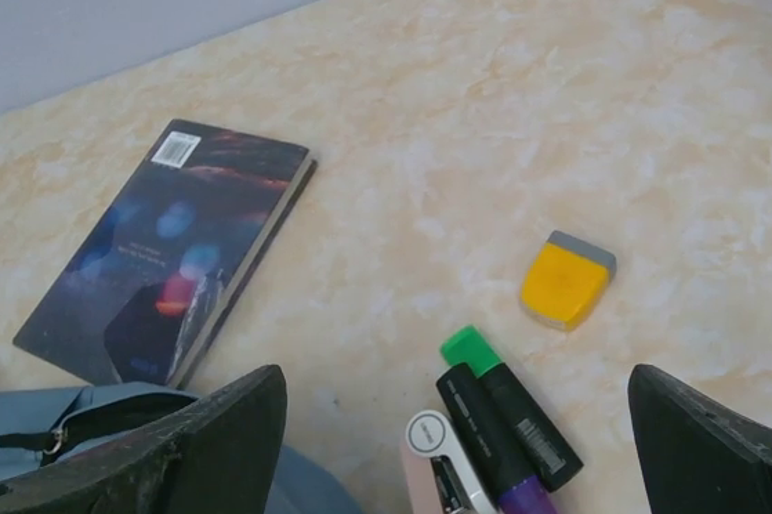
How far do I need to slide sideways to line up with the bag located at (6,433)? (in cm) left: 26.1
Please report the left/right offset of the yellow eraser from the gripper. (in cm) right: 6.3
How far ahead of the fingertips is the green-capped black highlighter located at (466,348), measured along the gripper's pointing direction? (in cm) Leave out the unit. 12.2
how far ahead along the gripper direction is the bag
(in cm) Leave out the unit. 7.5
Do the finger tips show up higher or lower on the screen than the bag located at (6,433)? higher
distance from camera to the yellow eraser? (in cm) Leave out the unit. 35.4
